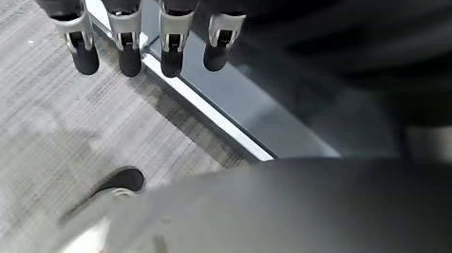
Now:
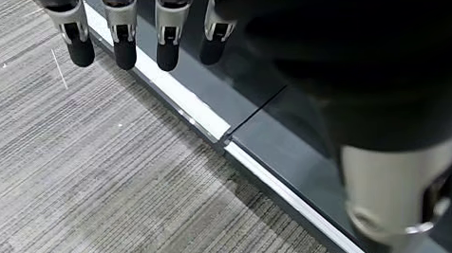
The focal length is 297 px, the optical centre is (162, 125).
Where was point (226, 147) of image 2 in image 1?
[143, 60]
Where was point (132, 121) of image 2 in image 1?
[45, 37]
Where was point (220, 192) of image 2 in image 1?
[142, 108]
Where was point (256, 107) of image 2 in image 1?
hidden
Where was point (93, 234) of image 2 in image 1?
[14, 159]
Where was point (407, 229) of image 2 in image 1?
moved
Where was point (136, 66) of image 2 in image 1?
out of view
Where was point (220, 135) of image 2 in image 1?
hidden
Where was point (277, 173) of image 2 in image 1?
[192, 86]
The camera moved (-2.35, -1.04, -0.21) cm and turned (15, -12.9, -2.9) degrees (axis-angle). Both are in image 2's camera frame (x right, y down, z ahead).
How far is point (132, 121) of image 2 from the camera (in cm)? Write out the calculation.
Match in image 1: (45, 37)
Lens distortion: small
With the camera's turn undone = (45, 37) rotated by (-15, 12.9, 2.9) degrees = (123, 116)
Parallax in x = 123 − 132 = -9 px, too small to triangulate
Estimated depth ≈ 73.7 cm
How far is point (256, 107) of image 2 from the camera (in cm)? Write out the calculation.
Match in image 1: hidden, so can't triangulate
Estimated depth ≈ 55.5 cm
